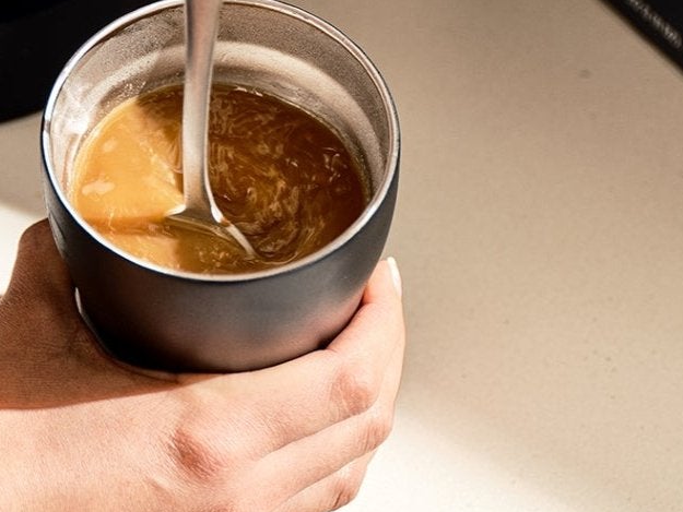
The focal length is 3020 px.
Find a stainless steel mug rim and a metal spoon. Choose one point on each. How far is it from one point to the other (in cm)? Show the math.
Stainless steel mug rim: at (239, 2), depth ≈ 72.6 cm
Metal spoon: at (202, 27), depth ≈ 69.8 cm
Gap in the image plane ≈ 1.0 cm
Depth gap = 72.6 − 69.8 = 2.8 cm
Distance = √(gap in the image plane² + depth gap²) = √(1.0² + 2.8²) = 3.0 cm
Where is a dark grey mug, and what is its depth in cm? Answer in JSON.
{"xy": [236, 298], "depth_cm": 69.5}
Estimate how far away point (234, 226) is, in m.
0.73
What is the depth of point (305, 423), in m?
0.74
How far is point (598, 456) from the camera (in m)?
0.80
